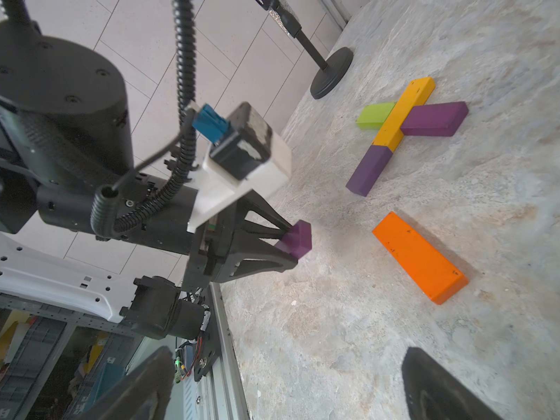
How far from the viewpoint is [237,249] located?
0.215m

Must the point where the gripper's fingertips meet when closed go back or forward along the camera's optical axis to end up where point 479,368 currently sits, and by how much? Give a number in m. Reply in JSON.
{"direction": "forward", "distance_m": 0.054}

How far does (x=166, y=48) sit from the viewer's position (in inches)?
24.38

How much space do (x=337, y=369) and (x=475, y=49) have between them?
1.195ft

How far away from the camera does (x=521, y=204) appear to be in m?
0.171

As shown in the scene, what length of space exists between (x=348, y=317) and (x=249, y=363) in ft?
0.583

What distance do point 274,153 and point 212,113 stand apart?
0.046 meters

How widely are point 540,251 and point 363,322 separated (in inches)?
5.58

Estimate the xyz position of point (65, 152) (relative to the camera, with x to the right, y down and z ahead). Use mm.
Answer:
(-123, -31, 142)

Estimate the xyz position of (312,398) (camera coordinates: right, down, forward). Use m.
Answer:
(0.033, 0.179, 0.230)

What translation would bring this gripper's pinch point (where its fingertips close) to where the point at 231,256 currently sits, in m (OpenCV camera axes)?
(-0.047, -0.016, 0.120)

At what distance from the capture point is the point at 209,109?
0.505 ft

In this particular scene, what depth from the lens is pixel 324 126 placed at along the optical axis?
0.483 metres

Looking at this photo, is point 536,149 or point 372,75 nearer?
point 536,149

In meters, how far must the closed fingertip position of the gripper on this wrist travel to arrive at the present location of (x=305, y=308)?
0.214

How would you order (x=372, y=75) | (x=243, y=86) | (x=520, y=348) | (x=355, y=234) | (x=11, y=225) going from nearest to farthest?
(x=520, y=348), (x=11, y=225), (x=355, y=234), (x=372, y=75), (x=243, y=86)

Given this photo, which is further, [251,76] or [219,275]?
[251,76]

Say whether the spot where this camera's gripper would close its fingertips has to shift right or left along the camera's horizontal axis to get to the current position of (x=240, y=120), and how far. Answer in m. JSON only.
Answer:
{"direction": "left", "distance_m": 0.028}

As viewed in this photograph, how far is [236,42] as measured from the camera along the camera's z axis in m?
0.660

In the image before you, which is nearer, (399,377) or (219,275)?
(399,377)

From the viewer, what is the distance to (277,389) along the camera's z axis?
10.65 inches

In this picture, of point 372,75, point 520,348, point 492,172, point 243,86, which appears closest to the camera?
point 520,348

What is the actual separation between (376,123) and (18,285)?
0.536 meters

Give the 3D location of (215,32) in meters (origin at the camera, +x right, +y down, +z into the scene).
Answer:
(-0.166, -0.428, 0.639)

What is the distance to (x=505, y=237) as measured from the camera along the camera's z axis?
16.9cm

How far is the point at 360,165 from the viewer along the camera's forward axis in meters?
0.314

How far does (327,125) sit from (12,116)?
43.6 centimetres
